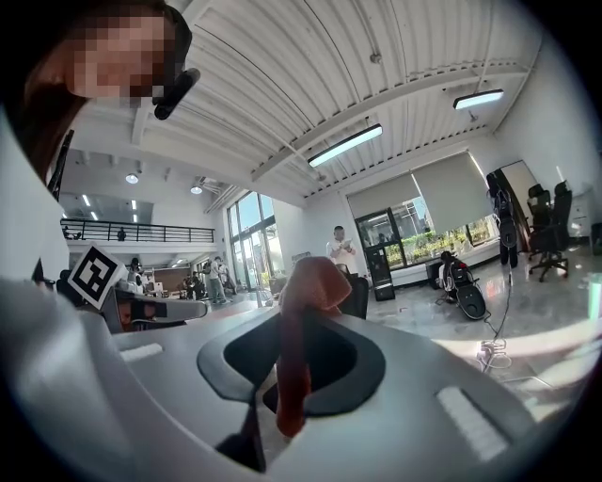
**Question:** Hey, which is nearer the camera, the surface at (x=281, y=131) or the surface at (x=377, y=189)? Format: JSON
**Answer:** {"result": "surface at (x=281, y=131)"}

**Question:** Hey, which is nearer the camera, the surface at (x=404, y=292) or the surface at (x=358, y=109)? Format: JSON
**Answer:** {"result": "surface at (x=358, y=109)"}

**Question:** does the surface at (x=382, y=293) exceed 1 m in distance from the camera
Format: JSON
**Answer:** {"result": true}

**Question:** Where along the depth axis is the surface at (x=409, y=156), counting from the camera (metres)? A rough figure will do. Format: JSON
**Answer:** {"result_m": 2.7}

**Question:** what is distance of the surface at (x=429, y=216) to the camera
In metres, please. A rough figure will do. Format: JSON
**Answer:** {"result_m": 2.7}

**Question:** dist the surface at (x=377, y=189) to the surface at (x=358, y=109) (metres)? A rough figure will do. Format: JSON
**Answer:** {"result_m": 2.4}

